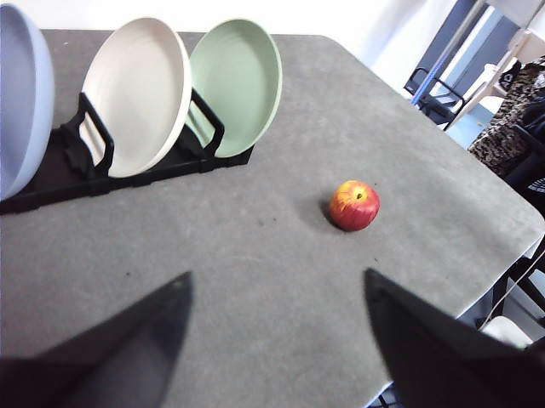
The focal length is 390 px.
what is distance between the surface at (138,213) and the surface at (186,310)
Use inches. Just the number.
15.9
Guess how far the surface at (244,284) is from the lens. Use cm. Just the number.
47.5
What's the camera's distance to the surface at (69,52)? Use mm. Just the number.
672
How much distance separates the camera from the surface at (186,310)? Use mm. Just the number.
122
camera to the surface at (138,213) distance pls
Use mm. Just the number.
495
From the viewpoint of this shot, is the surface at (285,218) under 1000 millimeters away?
yes
